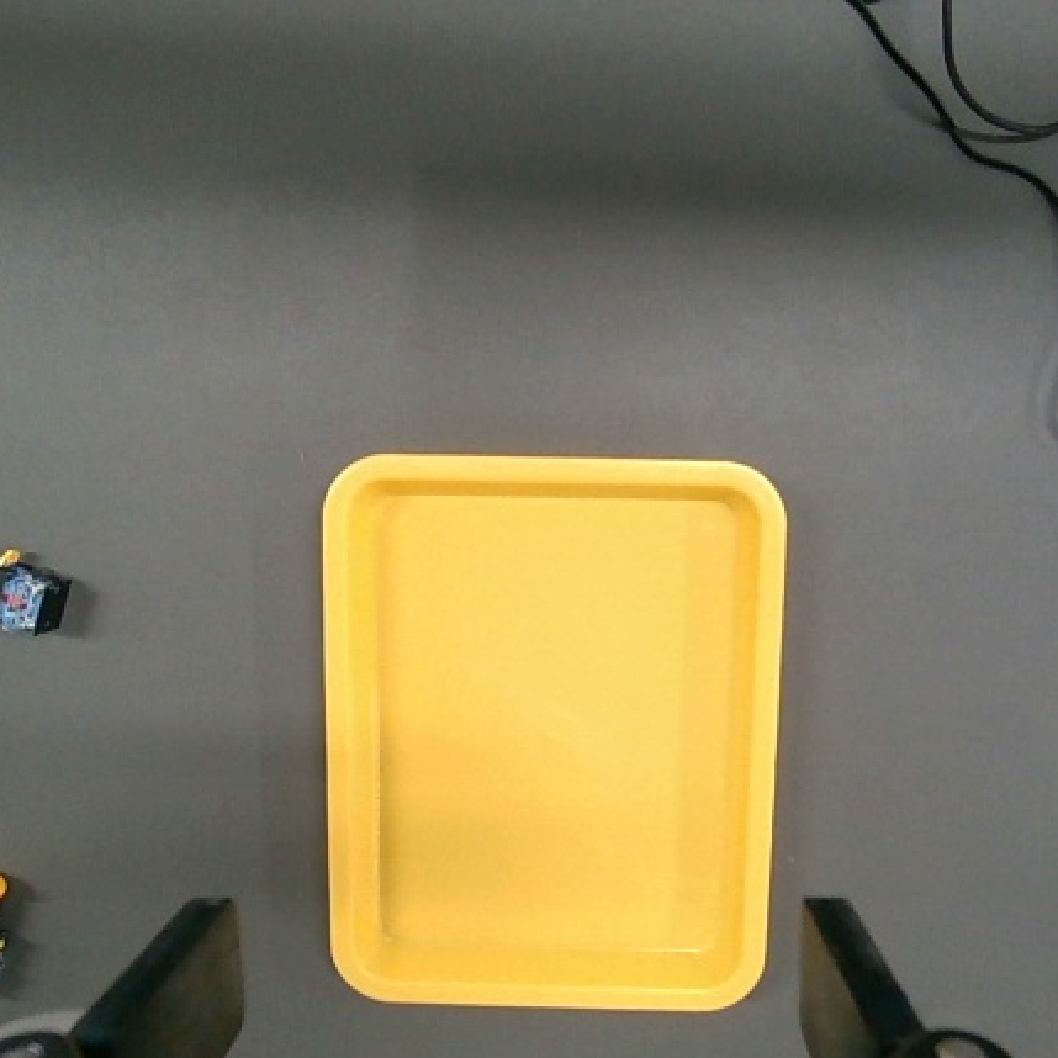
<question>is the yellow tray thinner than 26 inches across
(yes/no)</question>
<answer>Yes.</answer>
